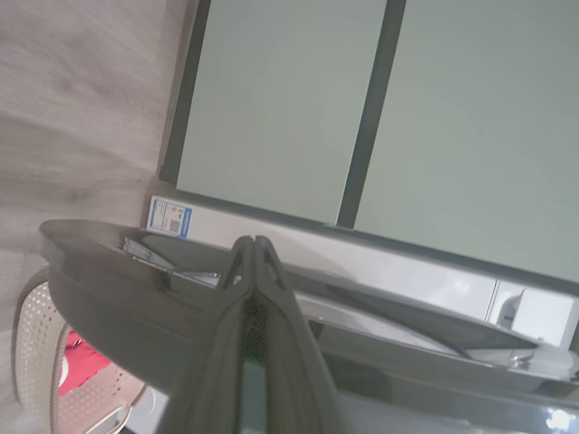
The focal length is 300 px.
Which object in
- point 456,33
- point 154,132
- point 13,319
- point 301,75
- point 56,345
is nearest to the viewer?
point 56,345

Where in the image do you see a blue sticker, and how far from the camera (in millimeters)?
(169, 217), 657 millimeters

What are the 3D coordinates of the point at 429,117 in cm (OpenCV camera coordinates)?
(22.9, -16.2, 50.7)

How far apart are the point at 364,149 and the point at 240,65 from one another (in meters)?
0.317

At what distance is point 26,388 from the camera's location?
1.354 ft

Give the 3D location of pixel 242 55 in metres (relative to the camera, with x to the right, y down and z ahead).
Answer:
(-0.099, -0.339, 0.623)

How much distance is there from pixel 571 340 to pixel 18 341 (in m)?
0.847

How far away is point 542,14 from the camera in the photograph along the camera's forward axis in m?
0.462

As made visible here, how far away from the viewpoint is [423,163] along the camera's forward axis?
50.7 cm

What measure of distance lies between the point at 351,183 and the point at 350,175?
0.052ft

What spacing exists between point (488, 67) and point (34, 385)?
0.862m

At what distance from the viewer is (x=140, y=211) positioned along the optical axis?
0.655 m

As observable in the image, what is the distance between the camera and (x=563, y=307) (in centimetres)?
43.1

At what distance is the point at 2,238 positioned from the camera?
398 mm

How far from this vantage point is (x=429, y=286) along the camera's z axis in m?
0.480

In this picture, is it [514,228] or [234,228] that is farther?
[234,228]

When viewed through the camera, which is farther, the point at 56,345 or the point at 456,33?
the point at 456,33

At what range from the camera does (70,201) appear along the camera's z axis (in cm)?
49.6
